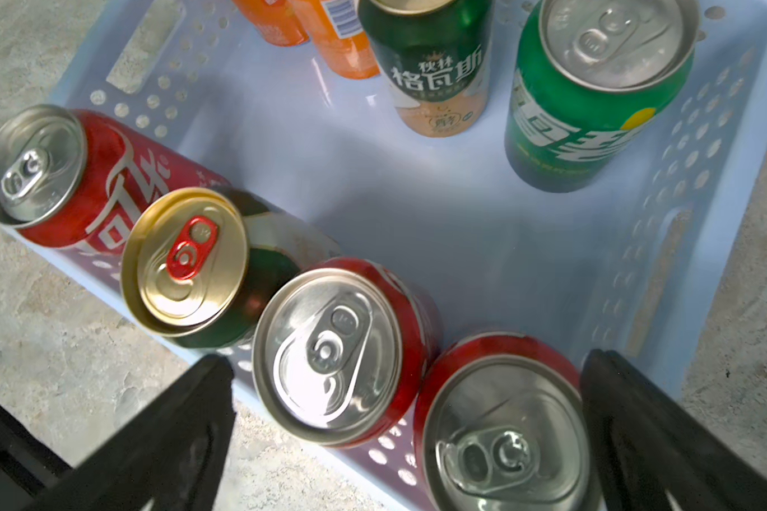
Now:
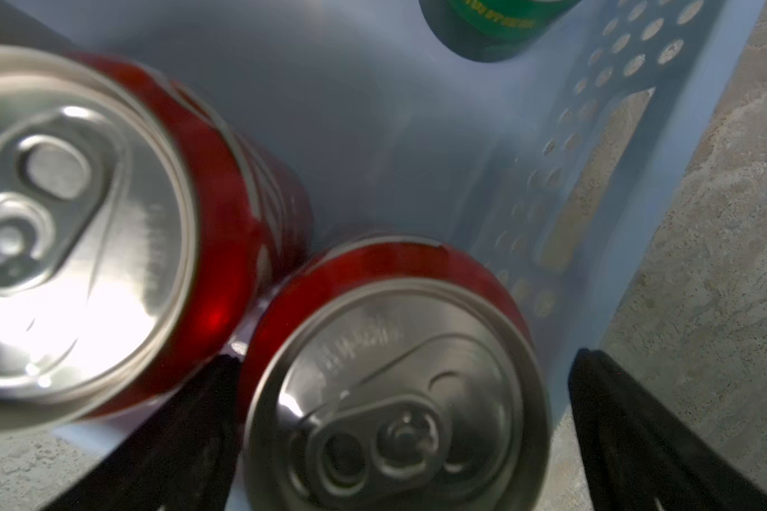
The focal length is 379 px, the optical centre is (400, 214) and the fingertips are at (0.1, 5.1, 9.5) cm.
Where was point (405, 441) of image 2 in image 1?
[510, 455]
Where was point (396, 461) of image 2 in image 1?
[506, 467]
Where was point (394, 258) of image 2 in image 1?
[492, 344]
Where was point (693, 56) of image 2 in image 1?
[715, 188]
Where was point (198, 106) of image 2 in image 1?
[396, 283]
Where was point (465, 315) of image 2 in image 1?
[539, 376]
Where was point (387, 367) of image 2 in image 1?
[494, 409]
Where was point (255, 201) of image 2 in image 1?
[422, 333]
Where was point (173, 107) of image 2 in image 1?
[391, 291]
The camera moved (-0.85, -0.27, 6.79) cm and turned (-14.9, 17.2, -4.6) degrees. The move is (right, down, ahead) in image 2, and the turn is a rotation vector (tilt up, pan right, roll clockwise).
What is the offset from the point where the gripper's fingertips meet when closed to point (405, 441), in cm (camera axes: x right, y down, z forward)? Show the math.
Match in image 1: (510, 455)
Lens distortion: small
Corrected for the turn = (510, 455) rotated by (14.9, -17.2, 4.6) degrees = (374, 331)
Parallax in y = 331 - 441 = -110 px
Pixels from centre = 331 - 214 = 117 px
Depth = (focal length × move down - pixels from centre × move ahead) / parallax = (379 × (-0.27) - 117 × 6.79) / (-110) = (-102.33 - 794.43) / (-110) = -896.76 / (-110) = 8.2 cm
Right of the camera ≈ 0.1 cm
Down from the camera ≈ 4.6 cm
Offset = (right, down, depth) - fingertips = (0.1, 4.6, 8.2) - (0.1, 5.1, 9.5) = (0.0, -0.5, -1.3) cm
Between the fingers? maybe
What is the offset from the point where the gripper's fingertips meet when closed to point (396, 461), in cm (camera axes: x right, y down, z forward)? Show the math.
Match in image 1: (506, 467)
Lens distortion: small
Corrected for the turn = (506, 467) rotated by (14.9, -17.2, 4.6) degrees = (370, 340)
Parallax in y = 340 - 461 = -121 px
Pixels from centre = 340 - 214 = 126 px
Depth = (focal length × move down - pixels from centre × move ahead) / parallax = (379 × (-0.27) - 126 × 6.79) / (-121) = (-102.33 - 855.54) / (-121) = -957.87 / (-121) = 7.9 cm
Right of the camera ≈ -0.1 cm
Down from the camera ≈ 4.8 cm
Offset = (right, down, depth) - fingertips = (-0.1, 4.8, 7.9) - (0.1, 5.1, 9.5) = (-0.2, -0.3, -1.6) cm
Between the fingers? yes
